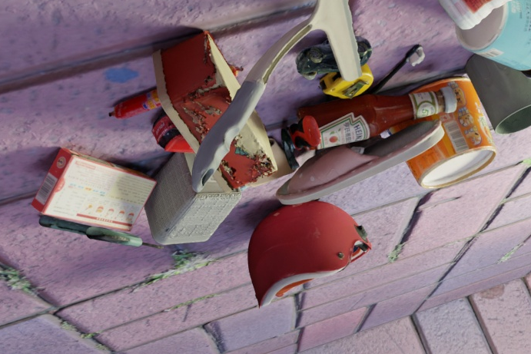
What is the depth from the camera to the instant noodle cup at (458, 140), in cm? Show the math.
Edge pixels: (449, 77), (449, 185)
True size parallel to the image plane ≈ 15.8 cm
Size in the image = 185 - 77 = 108 px
Focal length ≈ 710 px
Distance from the camera = focal length × true size / size in the image = 710 × 15.8 / 108 = 103.9 cm
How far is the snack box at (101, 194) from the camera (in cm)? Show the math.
Edge pixels: (44, 178), (141, 210)
True size parallel to the image plane ≈ 12.6 cm
Size in the image = √((141 - 44)² + (210 - 178)²) = 102 px
Distance from the camera = focal length × true size / size in the image = 710 × 12.6 / 102 = 87.7 cm
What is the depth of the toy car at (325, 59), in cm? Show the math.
Edge pixels: (296, 67), (371, 46)
True size parallel to the image plane ≈ 8.8 cm
Size in the image = √((371 - 296)² + (67 - 46)²) = 78 px
Distance from the camera = focal length × true size / size in the image = 710 × 8.8 / 78 = 80.1 cm
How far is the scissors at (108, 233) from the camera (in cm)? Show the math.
Edge pixels: (39, 221), (162, 247)
True size parallel to the image plane ≈ 16.5 cm
Size in the image = √((162 - 39)² + (247 - 221)²) = 126 px
Distance from the camera = focal length × true size / size in the image = 710 × 16.5 / 126 = 93.0 cm
